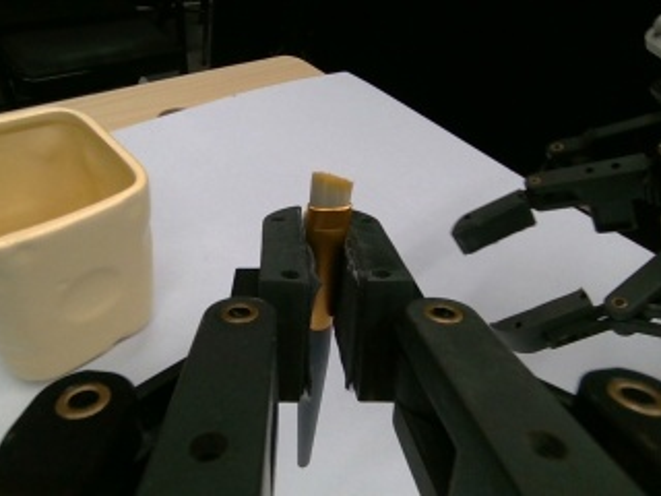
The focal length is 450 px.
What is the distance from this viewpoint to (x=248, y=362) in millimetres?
63

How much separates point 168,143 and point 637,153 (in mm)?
341

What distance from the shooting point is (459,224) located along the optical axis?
0.825 feet

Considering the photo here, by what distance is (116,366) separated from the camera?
0.797ft

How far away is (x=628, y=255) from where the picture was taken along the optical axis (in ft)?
1.507

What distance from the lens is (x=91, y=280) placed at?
19.3 cm

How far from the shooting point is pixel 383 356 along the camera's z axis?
0.087 m

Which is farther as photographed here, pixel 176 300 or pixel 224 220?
pixel 224 220

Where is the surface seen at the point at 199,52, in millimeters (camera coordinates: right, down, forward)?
(-569, -847, 1884)

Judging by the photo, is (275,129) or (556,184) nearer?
(556,184)

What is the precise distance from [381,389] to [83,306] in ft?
0.550

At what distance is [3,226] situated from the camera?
8.88 inches

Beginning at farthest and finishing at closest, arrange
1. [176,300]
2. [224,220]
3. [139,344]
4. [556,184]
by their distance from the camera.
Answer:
[224,220], [176,300], [139,344], [556,184]

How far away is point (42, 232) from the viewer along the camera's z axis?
160 mm

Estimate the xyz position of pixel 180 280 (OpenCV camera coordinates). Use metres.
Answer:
(-0.102, 0.022, 0.297)

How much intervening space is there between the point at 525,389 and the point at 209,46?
1597mm

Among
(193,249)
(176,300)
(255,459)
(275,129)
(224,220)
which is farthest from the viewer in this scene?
(275,129)

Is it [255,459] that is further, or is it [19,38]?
[19,38]

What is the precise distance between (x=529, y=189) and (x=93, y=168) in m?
0.230

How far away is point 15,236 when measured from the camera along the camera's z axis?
0.508 ft

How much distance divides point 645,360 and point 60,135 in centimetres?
42.8

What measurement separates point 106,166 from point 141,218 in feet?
0.142

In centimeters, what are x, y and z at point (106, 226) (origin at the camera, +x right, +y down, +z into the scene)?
(-9.5, -0.9, 18.2)
